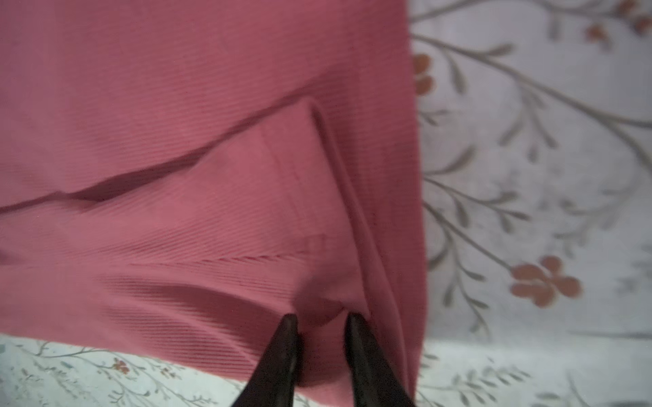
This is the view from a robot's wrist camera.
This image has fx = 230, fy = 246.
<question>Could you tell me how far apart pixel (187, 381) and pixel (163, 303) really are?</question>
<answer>0.084 m</answer>
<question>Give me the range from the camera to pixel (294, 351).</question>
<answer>0.081 m</answer>
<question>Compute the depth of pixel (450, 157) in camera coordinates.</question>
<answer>0.072 m</answer>
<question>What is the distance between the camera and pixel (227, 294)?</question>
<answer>0.102 m</answer>
